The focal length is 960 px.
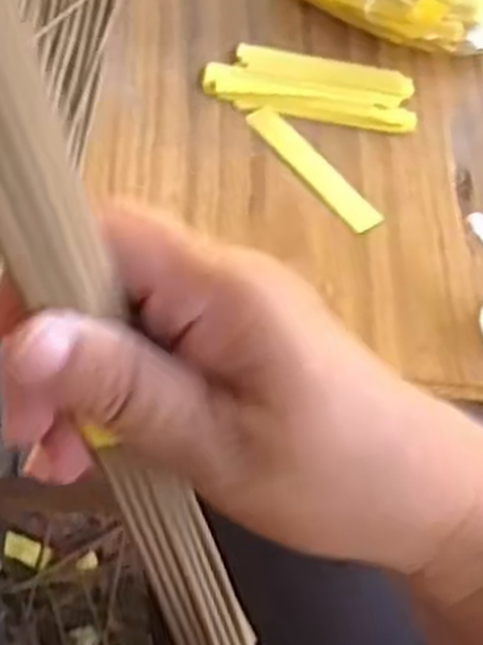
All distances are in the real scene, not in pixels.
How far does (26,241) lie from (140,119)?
420 millimetres

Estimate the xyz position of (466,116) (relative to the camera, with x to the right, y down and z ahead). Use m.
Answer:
(0.150, -0.138, 0.645)

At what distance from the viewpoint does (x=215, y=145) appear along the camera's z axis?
1.971ft

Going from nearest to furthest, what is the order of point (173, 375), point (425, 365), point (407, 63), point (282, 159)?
point (173, 375), point (425, 365), point (282, 159), point (407, 63)

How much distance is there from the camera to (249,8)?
67.5 centimetres

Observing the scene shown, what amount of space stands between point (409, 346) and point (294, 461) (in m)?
0.327

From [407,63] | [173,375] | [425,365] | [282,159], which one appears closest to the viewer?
[173,375]

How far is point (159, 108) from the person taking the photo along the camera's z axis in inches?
23.96

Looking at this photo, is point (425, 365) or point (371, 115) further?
point (371, 115)

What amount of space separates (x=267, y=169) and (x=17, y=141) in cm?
42.3

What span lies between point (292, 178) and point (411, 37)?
14.6cm

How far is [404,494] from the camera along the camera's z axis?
9.04 inches

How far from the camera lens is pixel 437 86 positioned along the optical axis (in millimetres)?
658

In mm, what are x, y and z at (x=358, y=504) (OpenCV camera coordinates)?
(26, 40, 228)

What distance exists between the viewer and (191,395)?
0.216 metres

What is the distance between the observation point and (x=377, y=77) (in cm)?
65.1

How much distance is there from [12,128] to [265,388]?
8.0 centimetres

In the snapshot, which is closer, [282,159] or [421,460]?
[421,460]

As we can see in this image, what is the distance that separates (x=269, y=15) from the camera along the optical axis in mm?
674

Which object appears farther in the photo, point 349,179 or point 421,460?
point 349,179

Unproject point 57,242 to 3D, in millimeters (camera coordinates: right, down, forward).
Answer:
(-39, -17, 201)

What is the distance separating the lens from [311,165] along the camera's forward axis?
0.601m

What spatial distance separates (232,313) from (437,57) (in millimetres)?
511
